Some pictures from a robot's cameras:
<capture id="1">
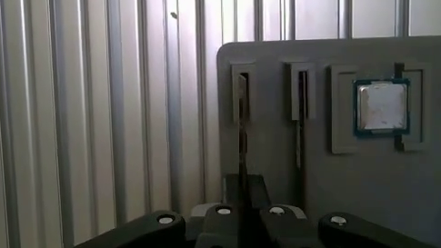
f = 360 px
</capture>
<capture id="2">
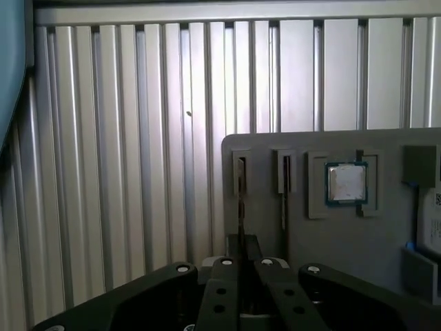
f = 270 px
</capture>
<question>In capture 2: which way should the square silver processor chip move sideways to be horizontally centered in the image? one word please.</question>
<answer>left</answer>
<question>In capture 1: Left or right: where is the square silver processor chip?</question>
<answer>right</answer>
